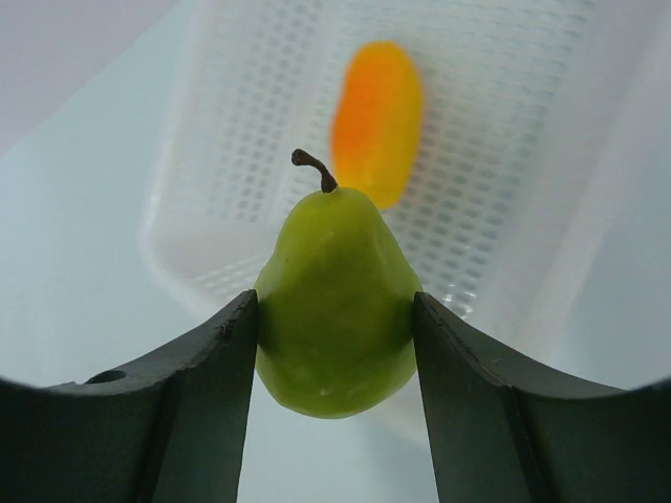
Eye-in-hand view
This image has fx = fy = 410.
The real-world distance between the yellow-green pear located at x=336, y=299 and the orange-yellow oval fruit located at x=377, y=117 is approximately 18.3 centimeters.
The real-world distance between the spot at pixel x=513, y=140 and the spot at pixel x=200, y=447 is approximately 27.3 centimeters.
From the viewpoint of this photo, the yellow-green pear located at x=336, y=299 is 12.8 centimeters away.
The orange-yellow oval fruit located at x=377, y=117 sits 27.6 centimeters from the camera.
From the viewpoint of this photo, the spot at pixel x=607, y=27 is 23.6 centimeters away.
In this image, the depth of the spot at pixel x=513, y=140 is roughly 28.0 centimeters.
